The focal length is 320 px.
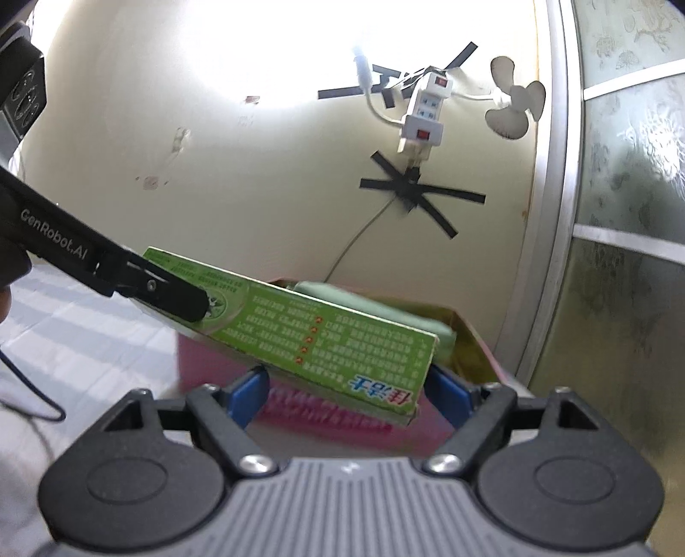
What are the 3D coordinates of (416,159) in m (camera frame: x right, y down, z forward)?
(0.109, -0.224, 0.482)

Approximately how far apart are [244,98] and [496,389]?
0.574m

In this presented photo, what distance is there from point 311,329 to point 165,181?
0.534 m

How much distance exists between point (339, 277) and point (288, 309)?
0.416 metres

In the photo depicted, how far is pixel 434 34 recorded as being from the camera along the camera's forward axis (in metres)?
0.430

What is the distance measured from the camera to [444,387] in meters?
0.113

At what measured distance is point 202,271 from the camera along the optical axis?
15.7 centimetres

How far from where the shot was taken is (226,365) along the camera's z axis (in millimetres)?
247

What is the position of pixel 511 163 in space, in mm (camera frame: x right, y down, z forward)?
(298, -243, 495)

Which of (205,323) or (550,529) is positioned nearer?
(550,529)

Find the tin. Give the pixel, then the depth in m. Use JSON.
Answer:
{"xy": [471, 334], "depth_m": 0.357}

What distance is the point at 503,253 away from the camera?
1.765 feet

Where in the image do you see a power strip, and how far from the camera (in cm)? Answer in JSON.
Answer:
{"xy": [424, 112], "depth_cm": 44.2}

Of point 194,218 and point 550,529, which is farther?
point 194,218

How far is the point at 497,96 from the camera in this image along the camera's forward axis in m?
0.362

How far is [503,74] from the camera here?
323mm

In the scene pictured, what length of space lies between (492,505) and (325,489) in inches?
1.15

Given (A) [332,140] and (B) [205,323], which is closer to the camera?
(B) [205,323]

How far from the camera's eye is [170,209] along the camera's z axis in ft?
1.656
